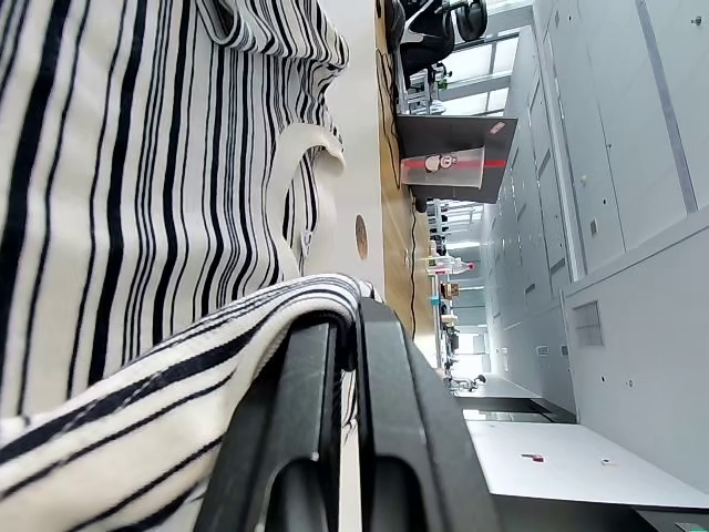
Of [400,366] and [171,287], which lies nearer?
[400,366]

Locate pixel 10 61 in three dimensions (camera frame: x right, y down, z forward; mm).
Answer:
(-88, -58, 83)

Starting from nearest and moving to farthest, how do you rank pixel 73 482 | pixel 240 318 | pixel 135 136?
pixel 73 482
pixel 240 318
pixel 135 136

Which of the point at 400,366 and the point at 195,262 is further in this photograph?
the point at 195,262

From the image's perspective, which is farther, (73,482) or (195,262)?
(195,262)

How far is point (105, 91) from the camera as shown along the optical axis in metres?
0.11

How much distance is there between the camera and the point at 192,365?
74 mm

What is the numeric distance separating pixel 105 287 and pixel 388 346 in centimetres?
8.7

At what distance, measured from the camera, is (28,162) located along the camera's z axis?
0.09 metres

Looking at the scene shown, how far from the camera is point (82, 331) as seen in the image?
0.10 meters

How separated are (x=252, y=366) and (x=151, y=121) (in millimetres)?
104

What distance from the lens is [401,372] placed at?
2.56 inches

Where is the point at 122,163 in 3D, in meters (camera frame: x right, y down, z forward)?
(-0.075, -0.040, 0.110)

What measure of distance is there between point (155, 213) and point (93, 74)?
44mm

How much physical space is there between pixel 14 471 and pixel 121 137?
9.8 cm

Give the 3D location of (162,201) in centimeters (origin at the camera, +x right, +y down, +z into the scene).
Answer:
(-6.8, -3.1, 12.2)

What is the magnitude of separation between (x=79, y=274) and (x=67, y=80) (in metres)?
0.06

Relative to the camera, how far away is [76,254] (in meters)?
0.09

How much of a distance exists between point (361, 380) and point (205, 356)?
37 millimetres

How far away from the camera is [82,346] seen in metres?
0.09

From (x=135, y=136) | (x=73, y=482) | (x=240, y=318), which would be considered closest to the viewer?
(x=73, y=482)

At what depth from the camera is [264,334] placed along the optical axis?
7.8 cm

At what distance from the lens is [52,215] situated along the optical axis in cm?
8.9
